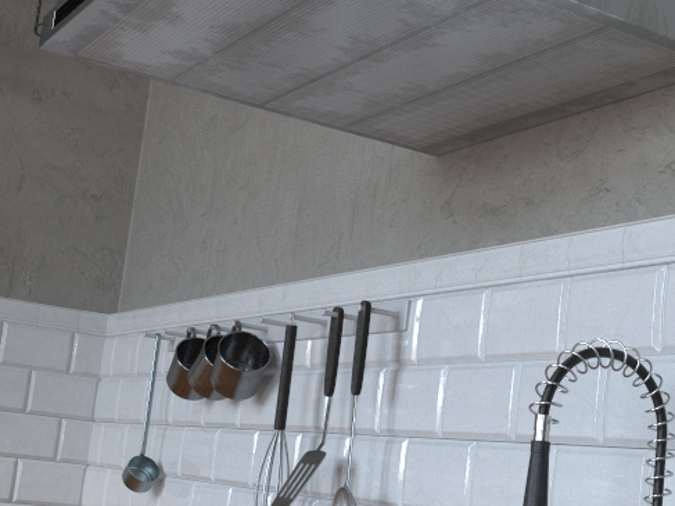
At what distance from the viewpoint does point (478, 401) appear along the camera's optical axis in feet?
6.09

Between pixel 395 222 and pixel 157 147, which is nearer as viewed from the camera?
pixel 395 222

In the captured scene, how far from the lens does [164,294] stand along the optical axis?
10.6ft

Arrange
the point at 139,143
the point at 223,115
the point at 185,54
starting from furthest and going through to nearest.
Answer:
1. the point at 139,143
2. the point at 223,115
3. the point at 185,54

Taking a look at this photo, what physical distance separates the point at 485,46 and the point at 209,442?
1378mm

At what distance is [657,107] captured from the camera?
1.69 metres

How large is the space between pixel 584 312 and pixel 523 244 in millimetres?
192

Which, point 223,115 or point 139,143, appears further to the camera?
point 139,143

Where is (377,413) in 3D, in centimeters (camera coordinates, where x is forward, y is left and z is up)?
(212, -7, -28)

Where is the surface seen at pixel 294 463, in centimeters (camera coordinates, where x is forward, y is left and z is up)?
(235, 8, -40)

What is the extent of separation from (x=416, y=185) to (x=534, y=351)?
0.55 metres

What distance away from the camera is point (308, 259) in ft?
8.36

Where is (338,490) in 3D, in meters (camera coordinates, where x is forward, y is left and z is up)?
(2.03, 0.00, -0.39)

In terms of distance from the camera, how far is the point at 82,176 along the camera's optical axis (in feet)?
11.6

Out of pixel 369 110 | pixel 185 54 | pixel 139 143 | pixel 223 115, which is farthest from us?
pixel 139 143

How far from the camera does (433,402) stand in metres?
1.96

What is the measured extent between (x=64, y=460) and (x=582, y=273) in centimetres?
207

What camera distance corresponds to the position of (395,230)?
2259mm

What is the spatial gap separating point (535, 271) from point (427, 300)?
29 cm

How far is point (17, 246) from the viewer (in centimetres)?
342

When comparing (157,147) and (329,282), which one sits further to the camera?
(157,147)

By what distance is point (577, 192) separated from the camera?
1814 millimetres

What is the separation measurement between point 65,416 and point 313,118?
65.9 inches
